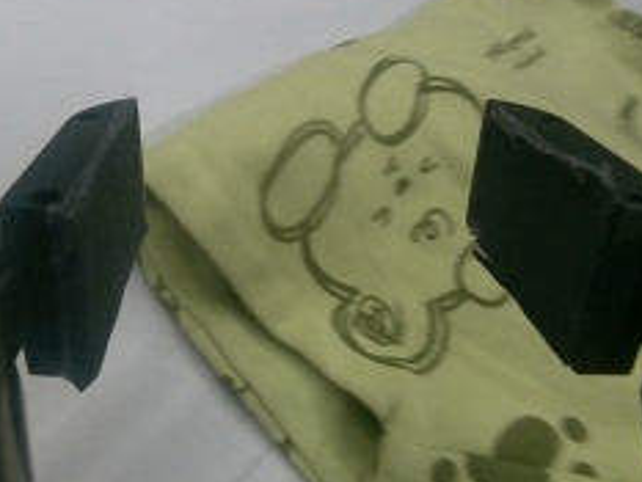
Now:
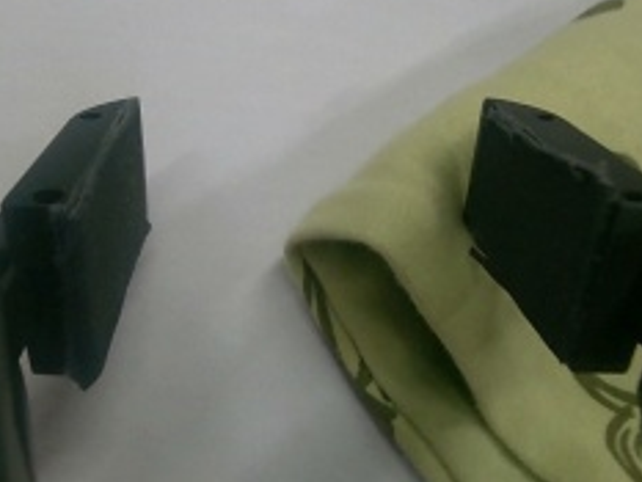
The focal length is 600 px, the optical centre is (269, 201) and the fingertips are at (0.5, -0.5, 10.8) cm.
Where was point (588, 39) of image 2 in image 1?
[319, 61]
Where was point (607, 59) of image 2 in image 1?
[321, 71]
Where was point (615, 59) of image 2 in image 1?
[326, 70]
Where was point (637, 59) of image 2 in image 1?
[338, 69]
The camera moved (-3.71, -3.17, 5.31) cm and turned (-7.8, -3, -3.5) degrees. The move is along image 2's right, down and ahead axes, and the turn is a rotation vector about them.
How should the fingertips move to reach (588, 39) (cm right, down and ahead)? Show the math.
In image 1: (319, 61)
Lens distortion: small
Corrected for the turn = (319, 61) rotated by (7.8, 3, 3.5) degrees = (365, -25)
Disparity in x = 365 − 588 = -223 px
Pixels from centre = 365 − 269 = 96 px
Depth = (focal length × move right − pixels from centre × move ahead) ÷ disparity = (600 × (-3.71) − 96 × 5.31) ÷ (-223) = (-2226 − 509.76) ÷ (-223) = -2735.76 ÷ (-223) = 12.3 cm
Right of the camera = (x − centre x) × depth ÷ focal length = (588 − 269) × 12.3 ÷ 600 = 6.5 cm
Down from the camera = (y − centre y) × depth ÷ focal length = (39 − 201) × 12.3 ÷ 600 = -3.3 cm
From the fingertips = (right, down, depth) − fingertips = (6.5, -3.3, 12.3) − (0.5, -0.5, 10.8) = (6.0, -2.8, 1.5) cm
Would closing now pinch that exact spot? no
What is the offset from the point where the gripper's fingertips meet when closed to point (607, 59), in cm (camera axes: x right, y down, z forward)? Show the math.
In image 1: (321, 71)
Lens distortion: small
Corrected for the turn = (321, 71) rotated by (7.8, 3, 3.5) degrees = (366, -14)
Disparity in x = 366 − 607 = -241 px
Pixels from centre = 366 − 269 = 97 px
Depth = (focal length × move right − pixels from centre × move ahead) ÷ disparity = (600 × (-3.71) − 97 × 5.31) ÷ (-241) = (-2226 − 515.07) ÷ (-241) = -2741.07 ÷ (-241) = 11.4 cm
Right of the camera = (x − centre x) × depth ÷ focal length = (607 − 269) × 11.4 ÷ 600 = 6.4 cm
Down from the camera = (y − centre y) × depth ÷ focal length = (59 − 201) × 11.4 ÷ 600 = -2.7 cm
From the fingertips = (right, down, depth) − fingertips = (6.4, -2.7, 11.4) − (0.5, -0.5, 10.8) = (5.9, -2.2, 0.6) cm
Would closing now pinch that exact spot? no
